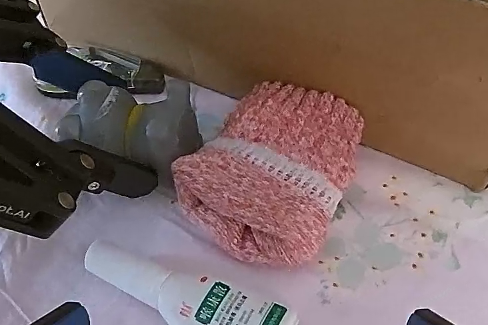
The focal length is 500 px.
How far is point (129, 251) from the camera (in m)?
0.220
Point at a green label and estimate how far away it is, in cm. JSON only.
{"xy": [214, 306], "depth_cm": 18.7}
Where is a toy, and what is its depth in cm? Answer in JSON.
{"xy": [127, 126], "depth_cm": 21.8}
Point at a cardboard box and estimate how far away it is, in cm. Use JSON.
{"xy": [301, 19], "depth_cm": 19.6}
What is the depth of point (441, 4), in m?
0.157
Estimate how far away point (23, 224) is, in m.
0.160
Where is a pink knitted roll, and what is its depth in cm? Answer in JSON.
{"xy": [274, 172], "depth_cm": 20.1}
